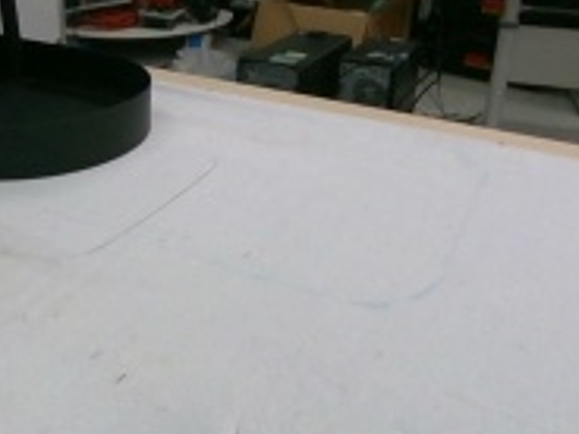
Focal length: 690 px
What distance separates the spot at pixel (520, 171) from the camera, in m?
Around 0.385 meters.

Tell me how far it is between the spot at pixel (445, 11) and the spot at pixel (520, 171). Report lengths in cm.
That's roughly 257.5 centimeters.

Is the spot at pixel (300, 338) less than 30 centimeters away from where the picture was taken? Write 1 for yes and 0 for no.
1

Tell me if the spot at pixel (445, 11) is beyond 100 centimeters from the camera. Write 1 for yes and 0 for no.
1

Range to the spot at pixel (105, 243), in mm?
Depth: 290 millimeters.

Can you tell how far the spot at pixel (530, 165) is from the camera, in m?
It's 0.392 meters away.

